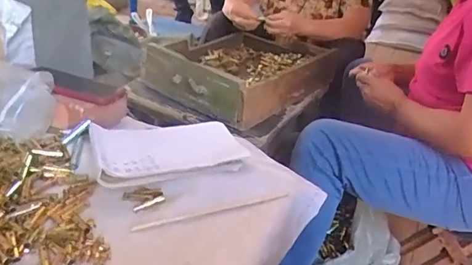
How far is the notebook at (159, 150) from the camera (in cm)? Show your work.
Edge pixels: (95, 156), (249, 152)
Physical span ~ 22.1 cm
Span in the image = sqrt((249 - 95)**2 + (156 - 152)**2) = 154 px
Focal length ~ 430 px
Distance from the camera = focal length * physical span / span in the image = 430 * 22.1 / 154 = 61.7 cm
